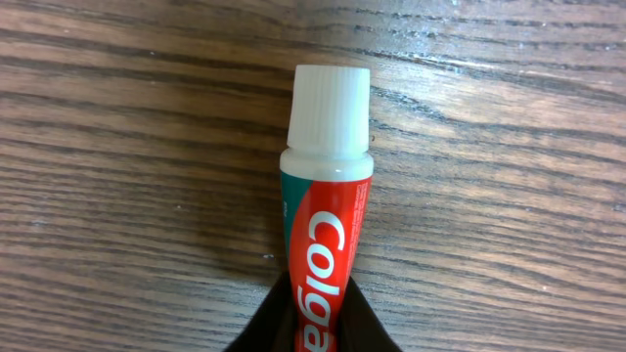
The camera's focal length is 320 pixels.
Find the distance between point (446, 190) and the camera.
3.5 inches
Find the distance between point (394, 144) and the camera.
3.4 inches
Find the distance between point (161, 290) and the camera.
3.9 inches
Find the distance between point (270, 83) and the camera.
3.2 inches
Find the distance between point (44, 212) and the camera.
3.6 inches
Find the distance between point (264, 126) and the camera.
3.3 inches
